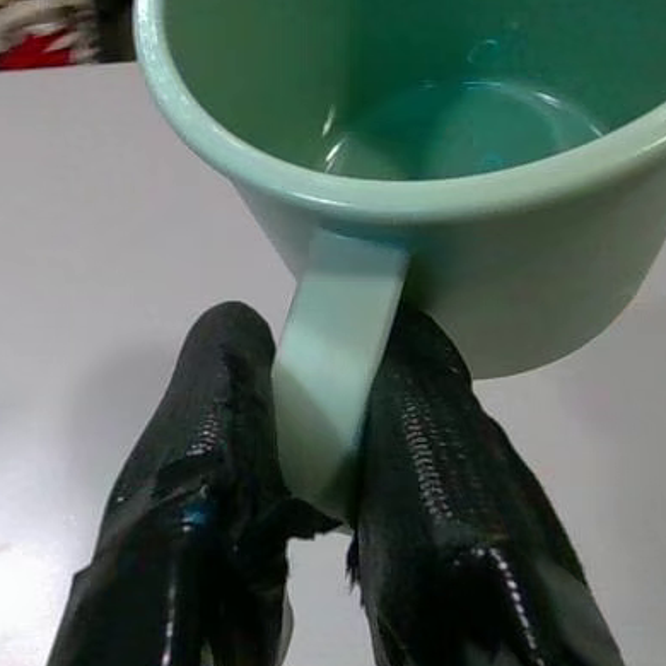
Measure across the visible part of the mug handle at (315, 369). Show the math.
Actual span ~ 1.1 cm
Edge pixels: (276, 360), (372, 383)
Span in the image = sqrt((372 - 276)**2 + (383 - 360)**2) = 99 px
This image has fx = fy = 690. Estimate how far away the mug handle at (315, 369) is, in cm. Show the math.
Distance from the camera = focal length * actual span / span in the image = 690 * 1.1 / 99 = 7.7 cm
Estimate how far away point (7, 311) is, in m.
0.330
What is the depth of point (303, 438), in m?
0.076
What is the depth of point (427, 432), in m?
0.066
